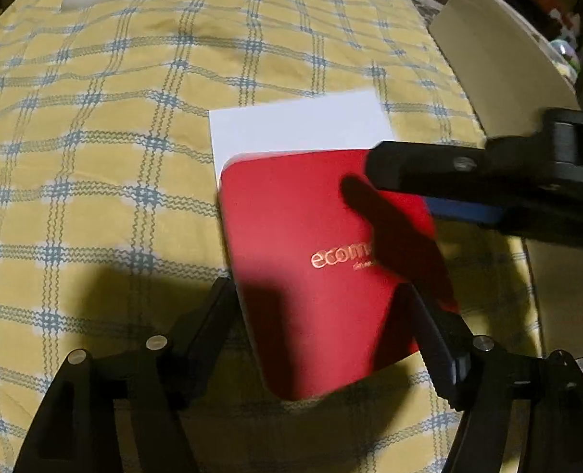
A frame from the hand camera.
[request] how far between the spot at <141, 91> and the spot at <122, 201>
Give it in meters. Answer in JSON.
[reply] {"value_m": 0.067}
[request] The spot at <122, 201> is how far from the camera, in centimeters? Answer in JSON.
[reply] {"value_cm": 11.6}
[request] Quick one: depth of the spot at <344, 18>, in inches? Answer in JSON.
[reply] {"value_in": 8.9}
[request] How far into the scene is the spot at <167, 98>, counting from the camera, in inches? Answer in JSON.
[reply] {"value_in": 5.5}
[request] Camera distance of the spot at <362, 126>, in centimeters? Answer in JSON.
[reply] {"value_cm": 17.2}
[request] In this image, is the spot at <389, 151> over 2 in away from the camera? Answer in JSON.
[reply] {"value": true}
